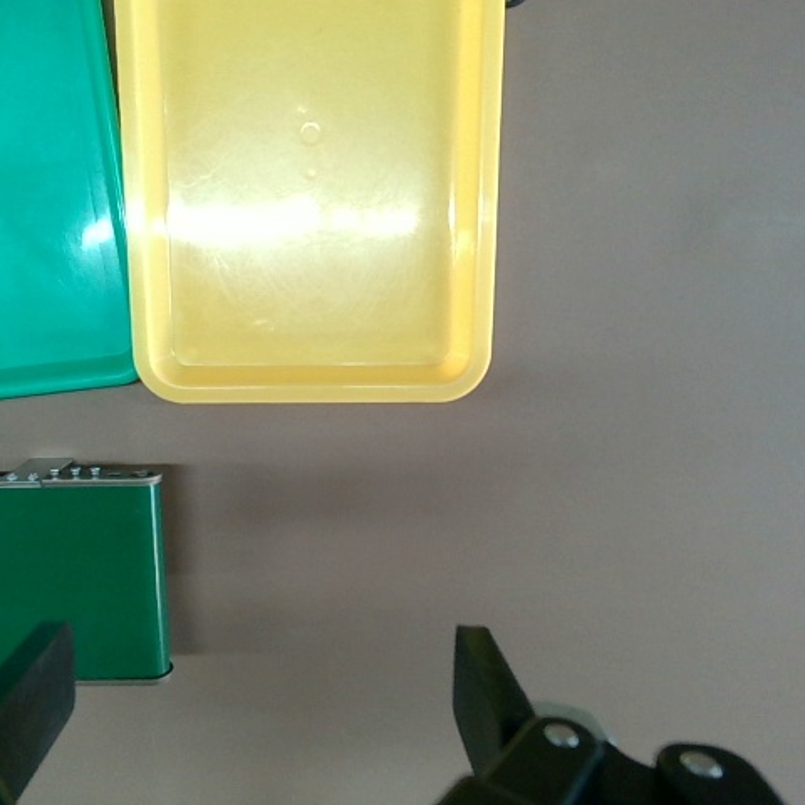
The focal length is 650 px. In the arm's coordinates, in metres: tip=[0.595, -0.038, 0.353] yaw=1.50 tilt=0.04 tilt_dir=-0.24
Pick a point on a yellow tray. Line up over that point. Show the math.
Yellow tray: pixel (311, 203)
Where the gripper would land: (299, 413)
Offset right in the picture ~ 0.012 m
Offset up in the picture ~ 0.160 m
Picture right, in the arm's axes = (cos(yaw), sin(yaw)) = (cos(1.50), sin(1.50)) = (0.071, 0.997)
Picture up, in the arm's axes = (-sin(yaw), cos(yaw)) = (-0.997, 0.071)
Move = offset right * picture right + offset up * picture up = 0.012 * (0.071, 0.997) + 0.160 * (-0.997, 0.071) = (-0.159, 0.023) m
Goal = tip + move = (0.595, -0.038) + (-0.159, 0.023) = (0.436, -0.015) m
Length of the move = sqrt((-0.159)**2 + 0.023**2) = 0.161 m
Lined up before the move (within 0.02 m)? 0.161 >= 0.02, so no
